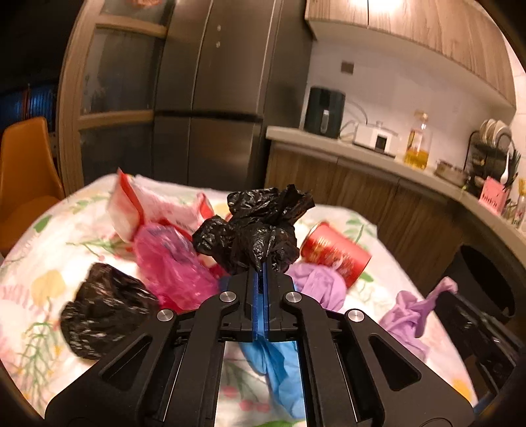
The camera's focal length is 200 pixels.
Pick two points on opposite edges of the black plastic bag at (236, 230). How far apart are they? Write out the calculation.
Actual span ≈ 7.3 cm
Edges: (195, 232), (293, 228)
Apparent span = sqrt((293 - 195)^2 + (232 - 228)^2) = 98 px
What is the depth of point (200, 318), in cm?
6.4
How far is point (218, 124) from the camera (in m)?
0.834
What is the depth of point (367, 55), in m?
0.929
